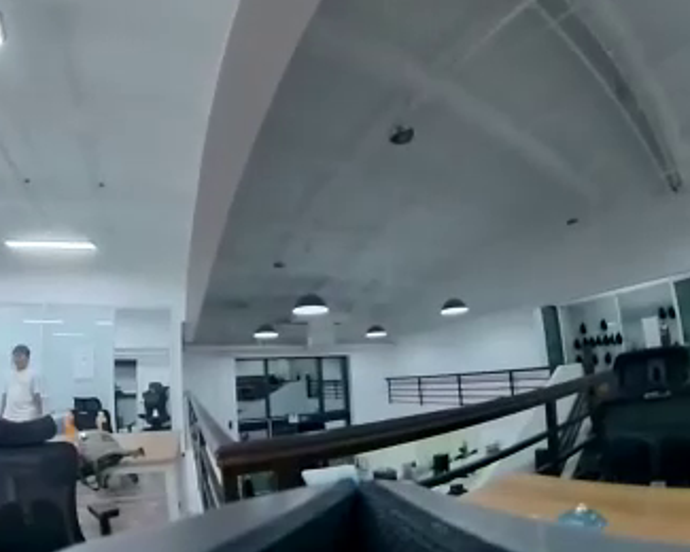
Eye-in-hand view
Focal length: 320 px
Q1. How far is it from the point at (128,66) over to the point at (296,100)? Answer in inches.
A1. 56.4 inches.

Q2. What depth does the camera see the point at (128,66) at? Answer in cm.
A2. 217.0 centimeters.

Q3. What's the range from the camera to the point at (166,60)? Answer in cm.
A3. 221.9 centimeters.

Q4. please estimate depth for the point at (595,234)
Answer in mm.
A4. 4555 millimeters.

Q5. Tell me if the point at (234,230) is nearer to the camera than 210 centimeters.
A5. No.

